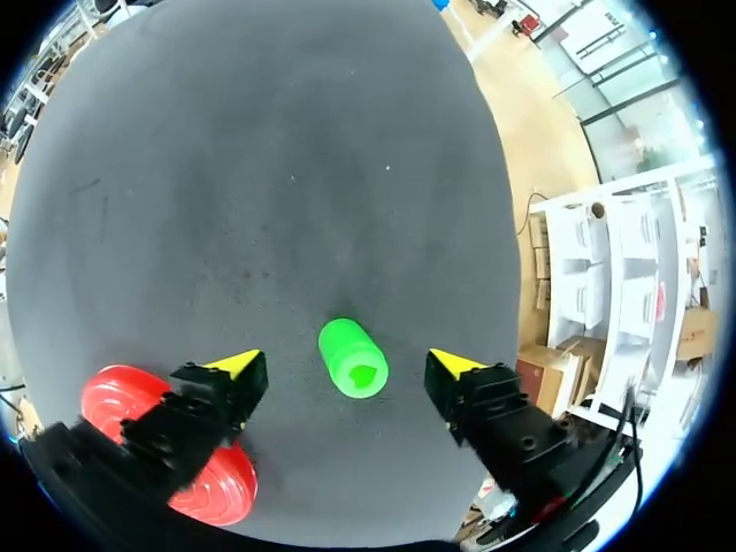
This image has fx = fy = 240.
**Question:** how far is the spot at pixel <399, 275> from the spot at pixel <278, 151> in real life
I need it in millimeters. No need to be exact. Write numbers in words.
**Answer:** one hundred five millimetres

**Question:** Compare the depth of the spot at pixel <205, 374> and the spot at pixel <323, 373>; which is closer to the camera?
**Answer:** the spot at pixel <205, 374>

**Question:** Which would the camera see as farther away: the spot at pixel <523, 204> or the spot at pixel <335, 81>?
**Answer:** the spot at pixel <523, 204>

